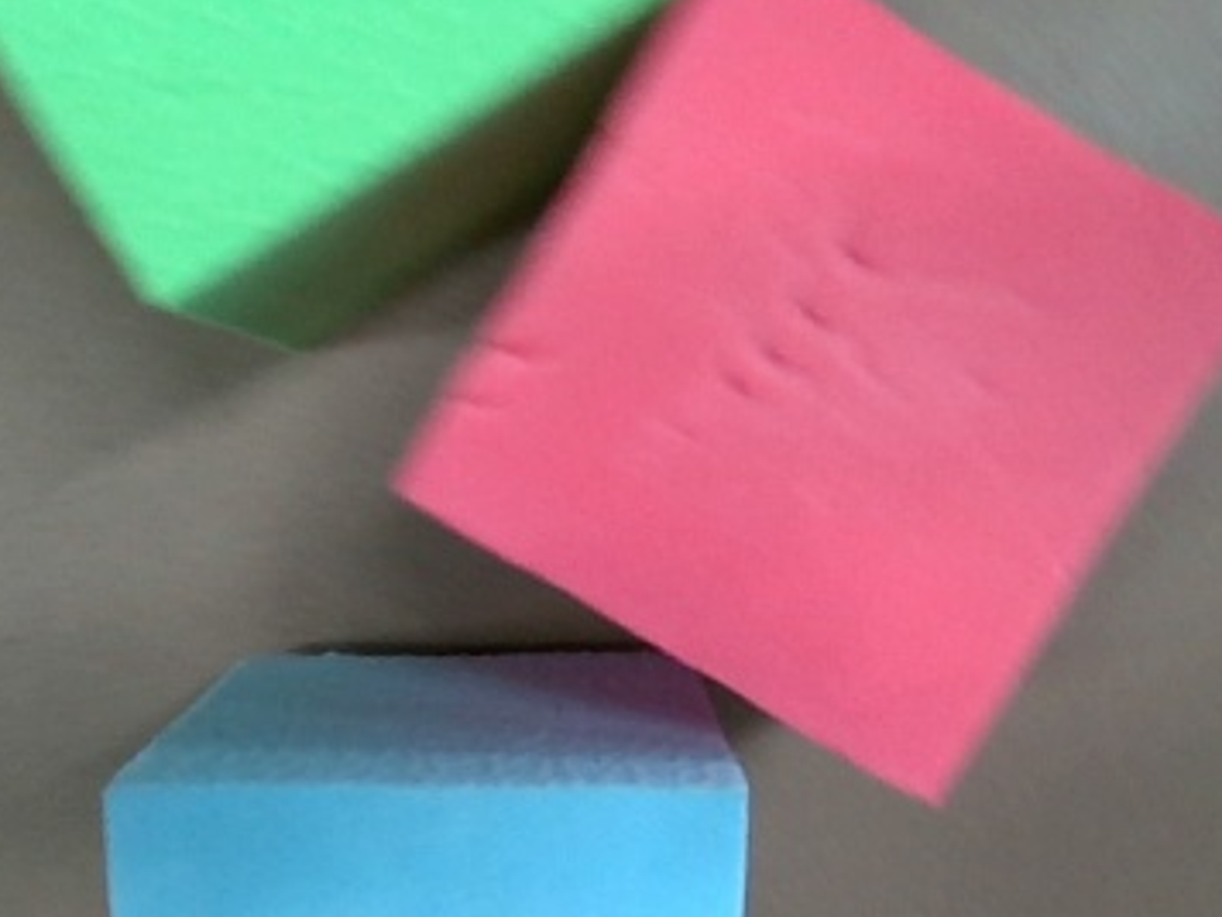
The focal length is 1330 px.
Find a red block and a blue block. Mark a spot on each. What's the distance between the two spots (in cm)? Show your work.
Red block: pixel (842, 355), depth ≈ 12.4 cm
Blue block: pixel (430, 894), depth ≈ 12.0 cm
Offset in the image plane ≈ 6.2 cm
Depth offset = 12.4 - 12.0 = 0.4 cm
Straight-line distance = √(offset in the image plane² + depth offset²) = √(6.2² + 0.4²) = 6.2 cm
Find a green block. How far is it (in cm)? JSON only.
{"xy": [307, 18], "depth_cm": 11.9}
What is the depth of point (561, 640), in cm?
18.6
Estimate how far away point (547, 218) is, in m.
0.180
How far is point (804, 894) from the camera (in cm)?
18.9
